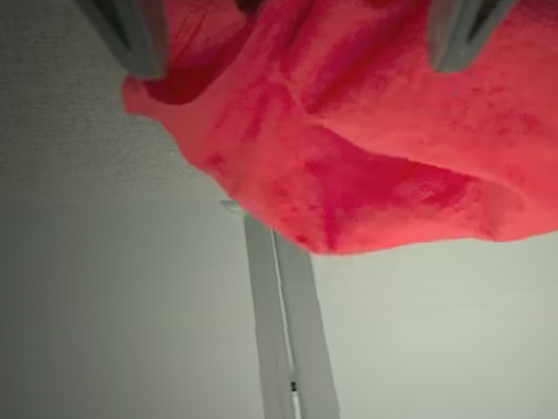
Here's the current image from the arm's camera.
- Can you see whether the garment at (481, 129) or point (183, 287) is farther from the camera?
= point (183, 287)
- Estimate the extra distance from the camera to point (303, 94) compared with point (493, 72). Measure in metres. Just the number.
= 0.040
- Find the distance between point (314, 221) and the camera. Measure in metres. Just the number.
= 0.323
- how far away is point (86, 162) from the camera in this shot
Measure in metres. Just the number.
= 0.359
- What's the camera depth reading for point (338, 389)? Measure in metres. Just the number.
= 0.702
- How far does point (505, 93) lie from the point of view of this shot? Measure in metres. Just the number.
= 0.198
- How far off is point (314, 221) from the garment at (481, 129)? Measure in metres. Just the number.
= 0.131
